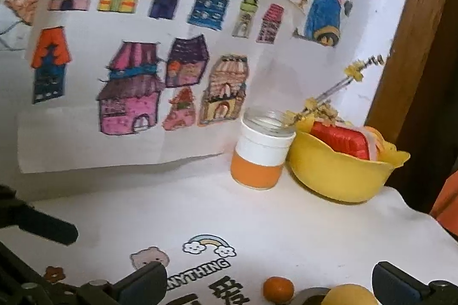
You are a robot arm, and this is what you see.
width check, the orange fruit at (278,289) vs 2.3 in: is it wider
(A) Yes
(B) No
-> (B)
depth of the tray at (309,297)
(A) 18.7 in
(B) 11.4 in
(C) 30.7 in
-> (B)
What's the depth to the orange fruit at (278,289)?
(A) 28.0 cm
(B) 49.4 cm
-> (A)
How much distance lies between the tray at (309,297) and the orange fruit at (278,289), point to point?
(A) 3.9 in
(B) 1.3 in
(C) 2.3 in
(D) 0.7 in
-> (B)
